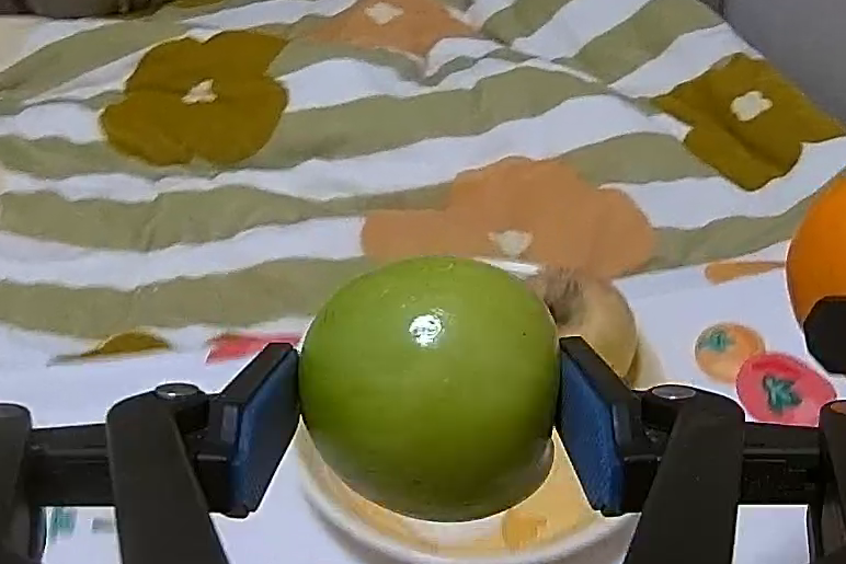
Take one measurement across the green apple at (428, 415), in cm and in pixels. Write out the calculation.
True size ~ 4.7 cm
Endpoints: (428, 257), (428, 519)
Size in pixels = 519 - 257 = 262 px
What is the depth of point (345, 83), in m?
0.96
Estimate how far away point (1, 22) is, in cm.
119.1
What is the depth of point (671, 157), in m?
0.88
